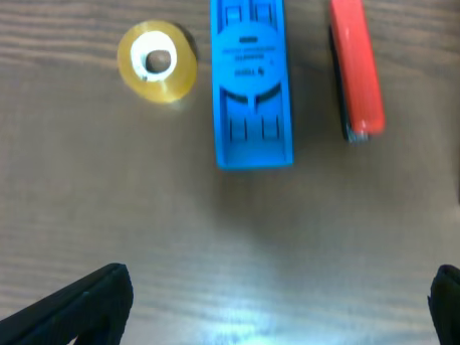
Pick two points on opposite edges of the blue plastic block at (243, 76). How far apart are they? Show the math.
Physical size ≈ 5.1 cm
Edges: (212, 78), (288, 74)
Apparent size = √((288 - 212)² + (78 - 74)²) = 76 px
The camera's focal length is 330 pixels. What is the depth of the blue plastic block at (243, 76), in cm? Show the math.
Depth = focal length · physical size / apparent size = 330 · 5.1 / 76 = 22.1 cm
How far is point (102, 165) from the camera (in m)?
0.235
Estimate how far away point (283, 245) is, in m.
0.224
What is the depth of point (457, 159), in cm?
23.3
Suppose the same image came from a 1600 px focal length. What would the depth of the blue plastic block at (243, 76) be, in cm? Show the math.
Depth = focal length · physical size / apparent size = 1600 · 5.1 / 76 = 107.4 cm
